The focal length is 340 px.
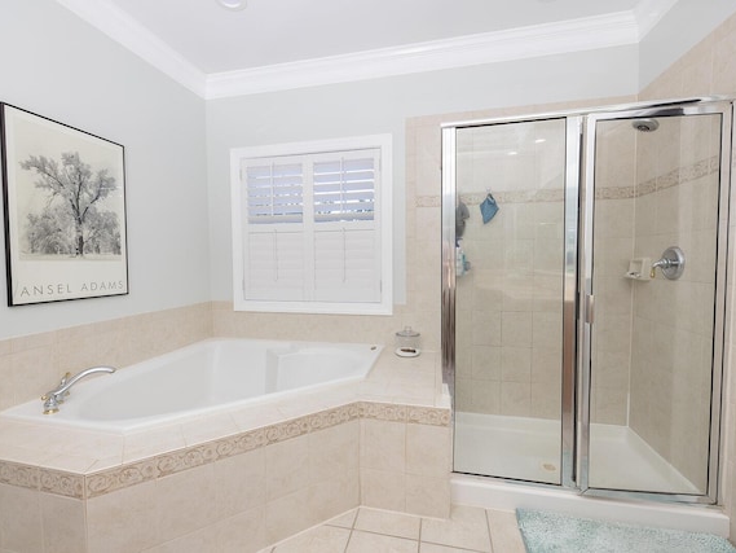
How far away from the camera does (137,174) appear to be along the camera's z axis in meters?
2.01

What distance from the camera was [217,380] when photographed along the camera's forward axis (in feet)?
7.54

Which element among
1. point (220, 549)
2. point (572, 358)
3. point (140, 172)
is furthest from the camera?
point (140, 172)

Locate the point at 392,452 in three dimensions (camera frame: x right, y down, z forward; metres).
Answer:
(0.11, 0.79, 1.55)

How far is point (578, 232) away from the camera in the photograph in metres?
1.65

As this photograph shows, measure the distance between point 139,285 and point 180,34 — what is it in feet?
5.00

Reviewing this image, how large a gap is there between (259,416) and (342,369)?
2.76 feet

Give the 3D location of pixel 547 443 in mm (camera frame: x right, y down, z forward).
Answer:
(978, 911, 1901)

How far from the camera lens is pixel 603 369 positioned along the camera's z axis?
1855 mm

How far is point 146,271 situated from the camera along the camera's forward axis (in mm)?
2073

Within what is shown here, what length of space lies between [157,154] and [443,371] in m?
2.17

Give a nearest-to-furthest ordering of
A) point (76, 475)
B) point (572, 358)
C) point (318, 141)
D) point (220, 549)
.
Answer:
point (76, 475)
point (220, 549)
point (572, 358)
point (318, 141)

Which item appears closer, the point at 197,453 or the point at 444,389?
the point at 197,453

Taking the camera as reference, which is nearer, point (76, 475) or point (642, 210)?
point (76, 475)

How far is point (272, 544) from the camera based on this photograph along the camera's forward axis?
1.37 meters

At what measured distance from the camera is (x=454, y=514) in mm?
1582

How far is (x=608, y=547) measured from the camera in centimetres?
140

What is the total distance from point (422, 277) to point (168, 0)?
6.85ft

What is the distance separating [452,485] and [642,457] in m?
1.03

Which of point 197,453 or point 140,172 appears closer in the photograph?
point 197,453

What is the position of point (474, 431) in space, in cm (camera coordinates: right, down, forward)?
(62, 91, 202)

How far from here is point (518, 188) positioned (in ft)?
6.58

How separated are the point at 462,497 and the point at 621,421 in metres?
1.02
